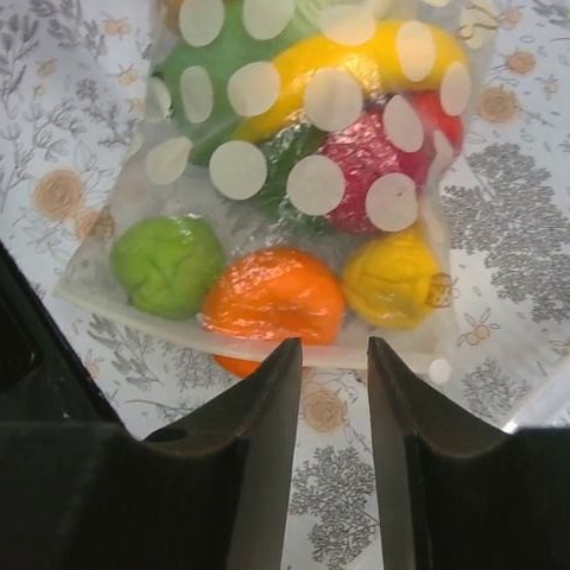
When handing tools across in bottom-to-top image order, which of the lemon or the banana passes over first? -> the lemon
If something struck the lemon on its right as seen in the photo, would the lemon move toward the edge or the middle of the frame? -> the middle
Which of the banana or the lemon leaves more empty space between itself and the bottom of the image? -> the banana
